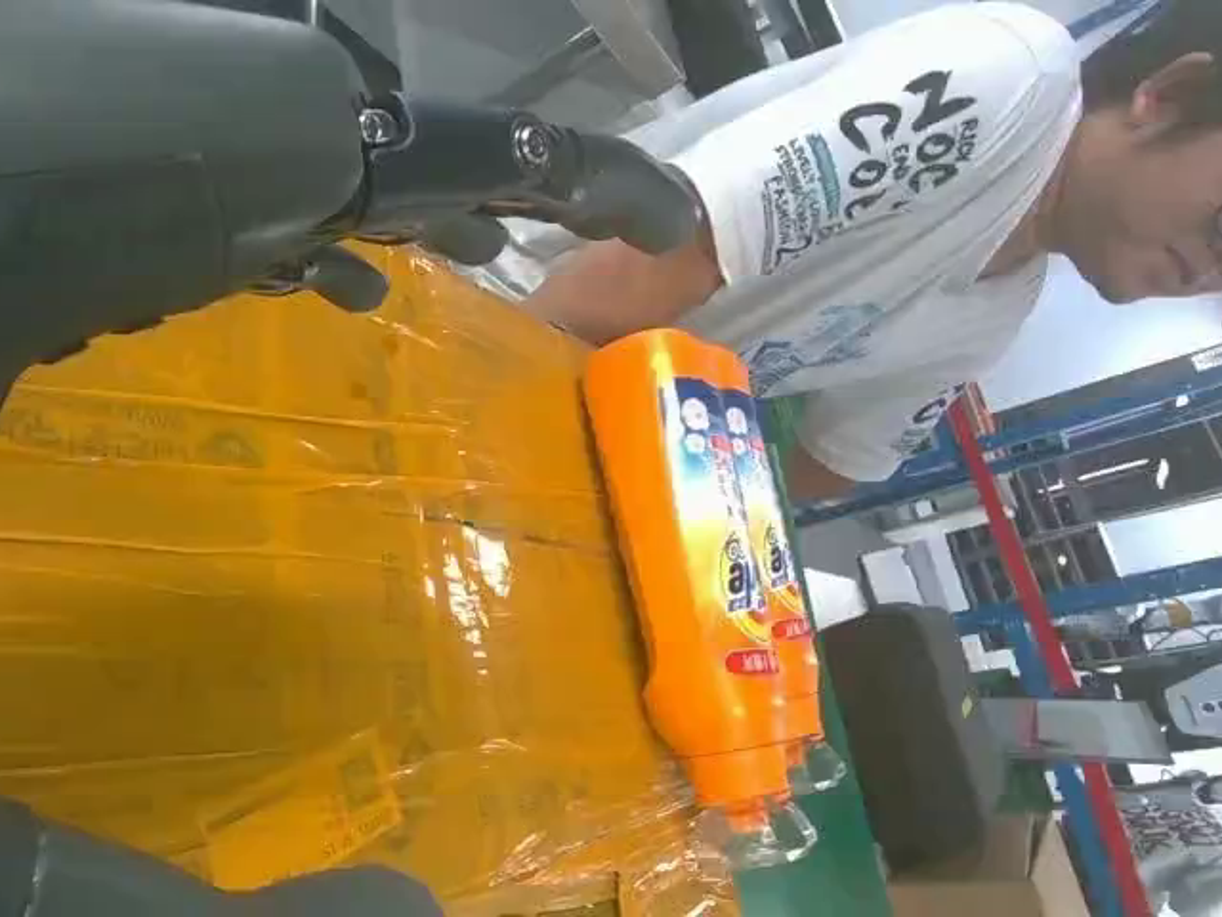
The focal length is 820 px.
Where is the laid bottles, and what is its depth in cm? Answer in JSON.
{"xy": [707, 554], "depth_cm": 45.0}
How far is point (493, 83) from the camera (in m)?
1.02
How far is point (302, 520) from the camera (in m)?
0.29
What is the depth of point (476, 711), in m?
0.34
